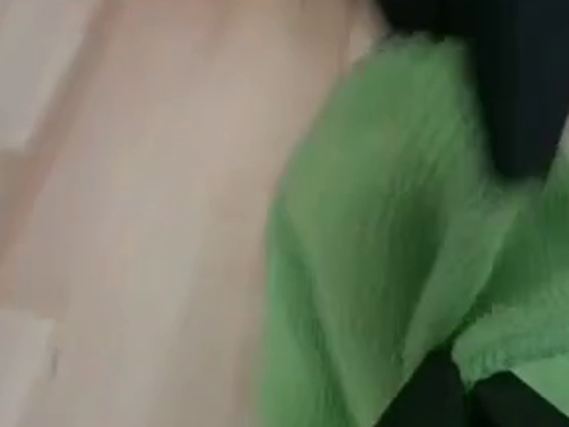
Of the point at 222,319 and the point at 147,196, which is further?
the point at 147,196

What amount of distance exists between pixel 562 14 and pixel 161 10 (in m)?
0.319

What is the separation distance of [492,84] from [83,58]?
309 millimetres

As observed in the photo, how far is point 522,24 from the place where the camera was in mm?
87

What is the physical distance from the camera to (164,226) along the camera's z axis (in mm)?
302

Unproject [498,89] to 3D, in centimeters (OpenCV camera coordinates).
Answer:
(3.1, -1.8, 9.0)

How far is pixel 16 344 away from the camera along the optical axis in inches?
10.98

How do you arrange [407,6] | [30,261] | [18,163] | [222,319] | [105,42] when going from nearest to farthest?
[407,6] < [222,319] < [30,261] < [18,163] < [105,42]

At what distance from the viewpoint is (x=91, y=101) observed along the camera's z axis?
0.347 m

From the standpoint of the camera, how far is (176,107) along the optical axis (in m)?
0.339

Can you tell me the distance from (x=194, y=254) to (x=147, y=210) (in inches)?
1.30

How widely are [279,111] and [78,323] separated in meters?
0.136

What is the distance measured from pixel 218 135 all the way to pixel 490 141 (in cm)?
24.2

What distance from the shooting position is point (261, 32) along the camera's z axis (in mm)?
363

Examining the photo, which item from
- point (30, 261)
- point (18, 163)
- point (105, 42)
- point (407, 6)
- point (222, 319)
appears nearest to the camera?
point (407, 6)

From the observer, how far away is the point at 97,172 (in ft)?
1.058

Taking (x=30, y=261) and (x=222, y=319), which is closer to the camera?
(x=222, y=319)

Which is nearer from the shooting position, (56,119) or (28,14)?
(56,119)

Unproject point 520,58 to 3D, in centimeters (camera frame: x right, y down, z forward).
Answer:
(3.3, -2.2, 8.8)

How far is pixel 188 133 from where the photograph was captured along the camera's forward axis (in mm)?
330

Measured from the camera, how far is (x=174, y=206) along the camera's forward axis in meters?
0.307

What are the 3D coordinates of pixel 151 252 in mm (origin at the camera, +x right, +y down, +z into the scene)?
(-56, 17, 295)

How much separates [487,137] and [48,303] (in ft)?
0.776
